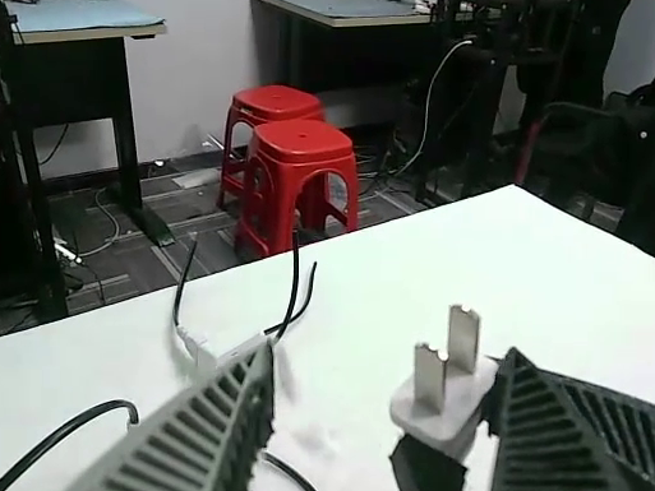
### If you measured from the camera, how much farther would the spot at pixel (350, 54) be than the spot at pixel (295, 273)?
1.77 metres

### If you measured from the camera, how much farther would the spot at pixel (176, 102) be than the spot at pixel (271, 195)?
0.51 metres

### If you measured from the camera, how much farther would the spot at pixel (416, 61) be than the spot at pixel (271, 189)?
0.88 metres

